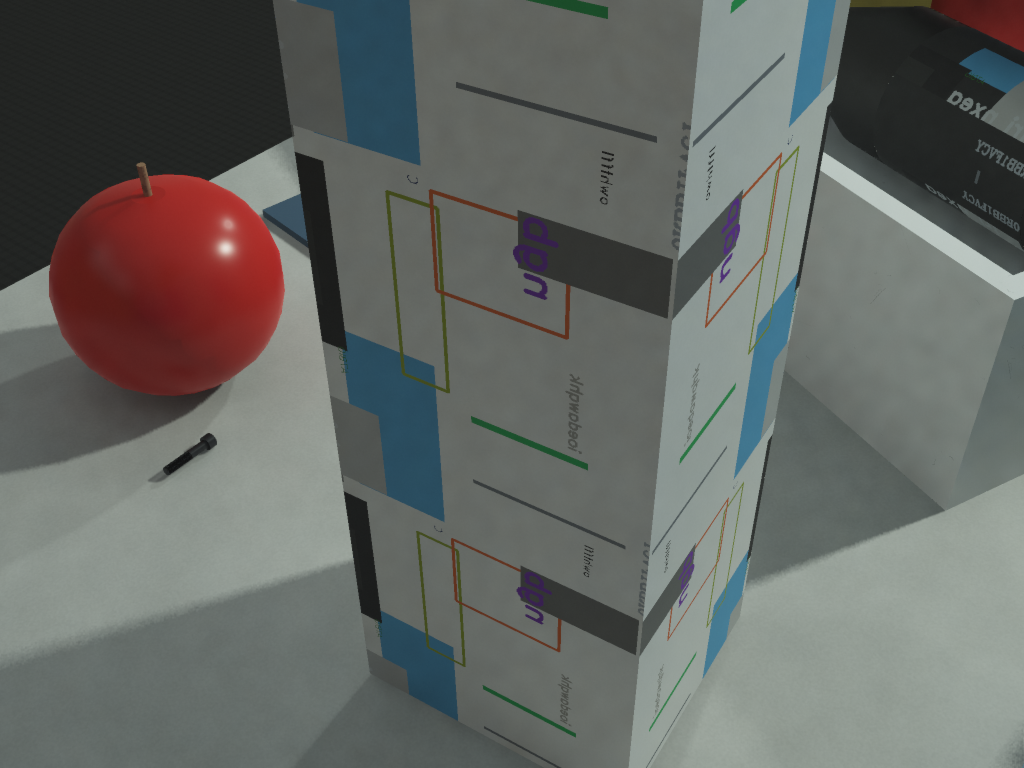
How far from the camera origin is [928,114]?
0.432 metres

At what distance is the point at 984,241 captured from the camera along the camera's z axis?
0.441 metres

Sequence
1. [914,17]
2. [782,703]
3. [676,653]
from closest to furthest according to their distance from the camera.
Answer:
[676,653], [782,703], [914,17]

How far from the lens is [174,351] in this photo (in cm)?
34.5

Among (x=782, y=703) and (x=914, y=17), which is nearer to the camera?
(x=782, y=703)

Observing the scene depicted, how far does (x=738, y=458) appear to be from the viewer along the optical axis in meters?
0.245

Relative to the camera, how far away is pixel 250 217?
363 mm

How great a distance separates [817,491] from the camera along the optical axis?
1.131 feet

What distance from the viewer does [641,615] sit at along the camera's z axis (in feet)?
0.727

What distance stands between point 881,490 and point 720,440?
0.452 feet

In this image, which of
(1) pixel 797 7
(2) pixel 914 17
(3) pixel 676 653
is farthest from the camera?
(2) pixel 914 17

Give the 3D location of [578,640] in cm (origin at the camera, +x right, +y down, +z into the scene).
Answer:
(1.4, 5.2, 23.8)

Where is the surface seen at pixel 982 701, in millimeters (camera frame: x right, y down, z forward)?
(116, 78, 289)

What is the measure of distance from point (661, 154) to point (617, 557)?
0.084 metres

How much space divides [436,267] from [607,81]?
0.052 meters

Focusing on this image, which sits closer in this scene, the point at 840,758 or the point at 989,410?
the point at 840,758

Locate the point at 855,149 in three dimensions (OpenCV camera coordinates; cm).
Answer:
(14.6, -9.9, 49.6)

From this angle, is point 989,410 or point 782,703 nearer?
point 782,703

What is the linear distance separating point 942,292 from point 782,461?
0.072 meters

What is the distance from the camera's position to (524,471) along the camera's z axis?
21.6cm

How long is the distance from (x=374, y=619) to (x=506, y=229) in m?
0.128

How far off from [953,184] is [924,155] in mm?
16

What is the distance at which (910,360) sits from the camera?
331 millimetres
